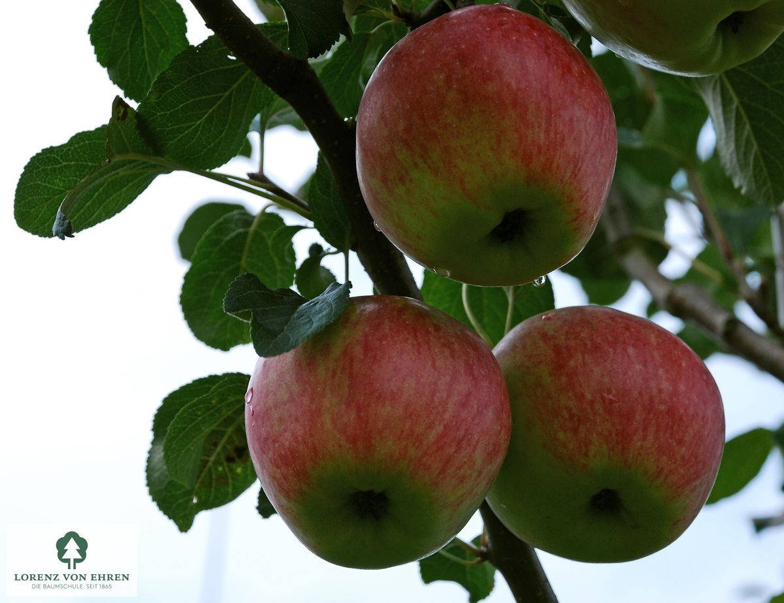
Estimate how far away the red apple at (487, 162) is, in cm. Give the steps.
Endpoints: (487, 5), (487, 286)
Real span ≈ 7.5 cm
Apparent span = 286 − 5 = 281 px
Focal length ≈ 2440 px
Distance from the camera = focal length × real span ÷ apparent span = 2440 × 7.5 ÷ 281 = 65.1 cm
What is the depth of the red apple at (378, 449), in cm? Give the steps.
Endpoints: (379, 294), (379, 569)
Real span ≈ 7.4 cm
Apparent span = 569 − 294 = 275 px
Distance from the camera = focal length × real span ÷ apparent span = 2440 × 7.4 ÷ 275 = 65.7 cm
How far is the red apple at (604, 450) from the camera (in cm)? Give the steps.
Endpoints: (604, 307), (604, 563)
Real span ≈ 7.2 cm
Apparent span = 563 − 307 = 256 px
Distance from the camera = focal length × real span ÷ apparent span = 2440 × 7.2 ÷ 256 = 68.6 cm
